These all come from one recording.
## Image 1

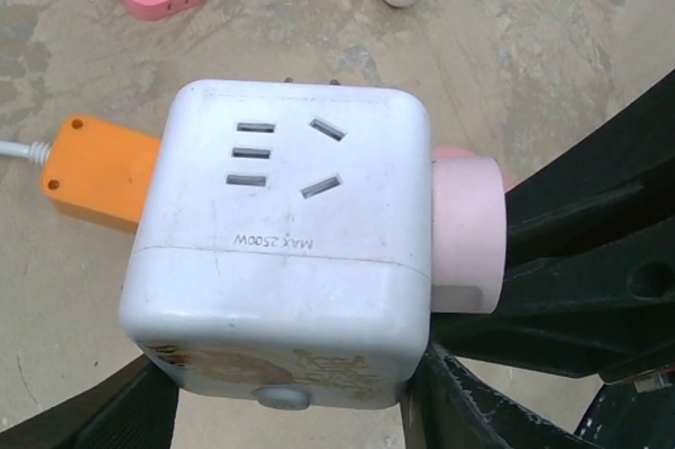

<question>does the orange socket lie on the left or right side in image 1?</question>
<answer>left</answer>
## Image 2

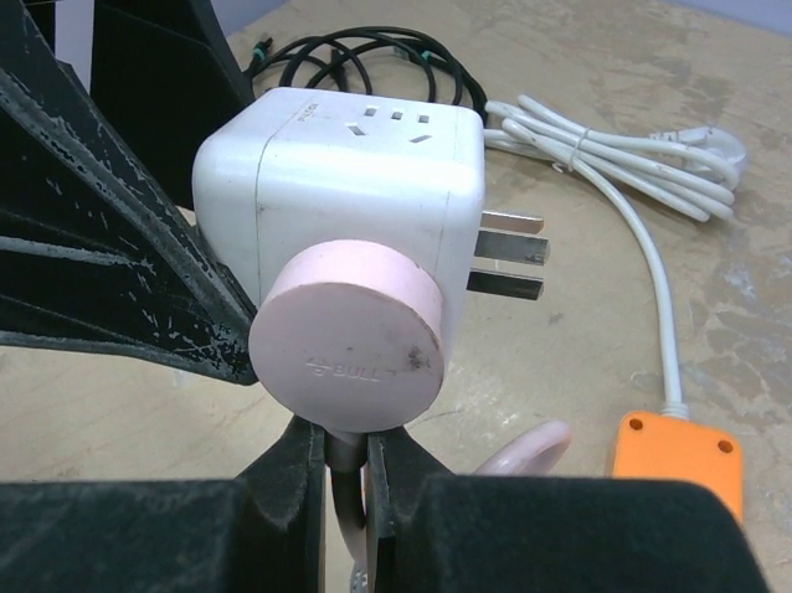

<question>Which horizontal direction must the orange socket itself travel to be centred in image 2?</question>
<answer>left</answer>
